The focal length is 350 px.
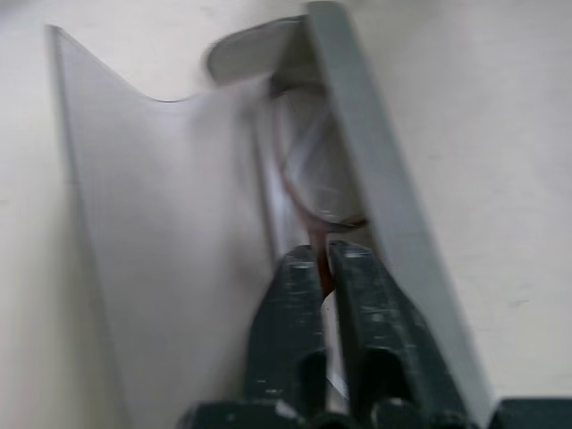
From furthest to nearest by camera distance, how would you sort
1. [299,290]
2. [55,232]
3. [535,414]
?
[55,232] → [299,290] → [535,414]

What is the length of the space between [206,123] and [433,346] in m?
0.12

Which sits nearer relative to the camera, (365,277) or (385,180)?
(365,277)

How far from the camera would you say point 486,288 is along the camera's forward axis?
0.11m

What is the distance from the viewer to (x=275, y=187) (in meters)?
0.13

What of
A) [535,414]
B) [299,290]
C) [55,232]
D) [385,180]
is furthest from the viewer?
[55,232]

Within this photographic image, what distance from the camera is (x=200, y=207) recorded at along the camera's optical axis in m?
0.13

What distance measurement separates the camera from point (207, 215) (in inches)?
5.24

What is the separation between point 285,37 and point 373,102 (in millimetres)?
46

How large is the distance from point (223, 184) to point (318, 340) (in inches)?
3.43

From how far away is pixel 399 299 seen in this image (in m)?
0.07

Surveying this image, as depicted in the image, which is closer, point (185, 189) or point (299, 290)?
point (299, 290)

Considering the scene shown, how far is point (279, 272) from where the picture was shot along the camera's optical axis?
80 millimetres

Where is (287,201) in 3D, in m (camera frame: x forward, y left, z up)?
(0.130, 0.000, 0.006)

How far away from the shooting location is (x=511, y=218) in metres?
0.12

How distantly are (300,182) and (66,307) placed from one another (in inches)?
3.99

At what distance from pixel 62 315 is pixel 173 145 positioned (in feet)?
0.26

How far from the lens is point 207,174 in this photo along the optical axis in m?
0.14

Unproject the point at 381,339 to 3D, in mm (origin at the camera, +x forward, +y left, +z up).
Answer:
(62, -17, -22)

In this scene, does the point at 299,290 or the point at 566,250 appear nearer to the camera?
the point at 299,290

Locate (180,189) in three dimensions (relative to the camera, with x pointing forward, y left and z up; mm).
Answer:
(131, 39, 10)

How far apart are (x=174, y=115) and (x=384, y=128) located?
3.27 inches

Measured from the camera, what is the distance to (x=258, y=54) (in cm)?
13.9
